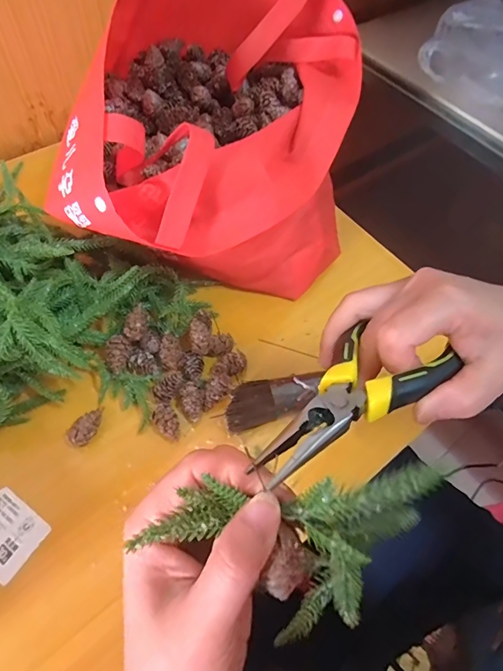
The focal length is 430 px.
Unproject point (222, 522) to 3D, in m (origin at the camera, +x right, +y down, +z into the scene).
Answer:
(-0.012, 0.074, 0.174)

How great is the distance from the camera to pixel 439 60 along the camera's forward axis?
54.4cm

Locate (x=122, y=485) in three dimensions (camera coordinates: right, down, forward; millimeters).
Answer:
(-112, 130, 380)

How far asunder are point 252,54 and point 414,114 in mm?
324

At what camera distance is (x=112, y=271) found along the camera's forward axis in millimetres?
393

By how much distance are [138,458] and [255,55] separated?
1.425 feet

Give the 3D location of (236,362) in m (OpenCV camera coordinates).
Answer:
(-0.015, 0.025, 0.423)

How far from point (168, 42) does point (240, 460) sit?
52.0 centimetres

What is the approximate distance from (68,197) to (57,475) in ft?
0.794

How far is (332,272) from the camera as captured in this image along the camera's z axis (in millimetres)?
513

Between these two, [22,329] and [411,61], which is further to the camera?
[411,61]

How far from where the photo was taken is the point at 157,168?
0.365m

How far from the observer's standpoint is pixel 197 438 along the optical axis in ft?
1.324

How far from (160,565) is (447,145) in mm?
695

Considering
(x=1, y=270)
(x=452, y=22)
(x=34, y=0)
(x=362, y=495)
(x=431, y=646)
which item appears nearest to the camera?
(x=362, y=495)

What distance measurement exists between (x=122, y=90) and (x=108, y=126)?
0.600 feet

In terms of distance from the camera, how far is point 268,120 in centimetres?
45.7

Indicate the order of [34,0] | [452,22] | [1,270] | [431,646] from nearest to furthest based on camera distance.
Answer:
[431,646] → [1,270] → [34,0] → [452,22]

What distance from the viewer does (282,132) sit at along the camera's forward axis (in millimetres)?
415

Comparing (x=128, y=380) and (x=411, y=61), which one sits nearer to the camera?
(x=128, y=380)

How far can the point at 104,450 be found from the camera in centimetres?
39.4

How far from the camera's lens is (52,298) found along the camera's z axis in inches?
14.87

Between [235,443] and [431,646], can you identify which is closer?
[431,646]
